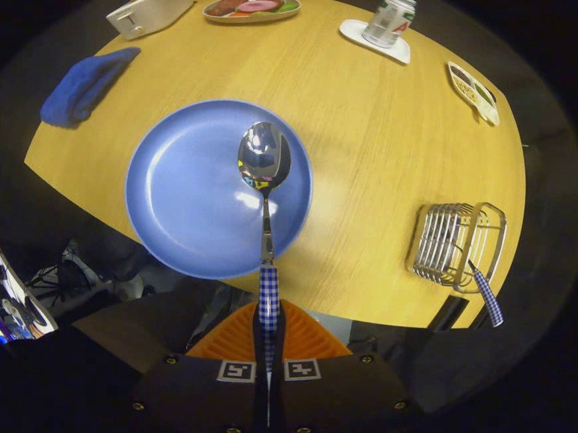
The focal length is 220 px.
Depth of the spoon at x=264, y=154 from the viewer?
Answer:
About 16.4 cm
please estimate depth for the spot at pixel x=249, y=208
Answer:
About 22.6 cm
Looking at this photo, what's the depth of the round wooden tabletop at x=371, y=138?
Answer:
About 24.8 cm
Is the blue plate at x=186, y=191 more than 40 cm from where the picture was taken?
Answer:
No
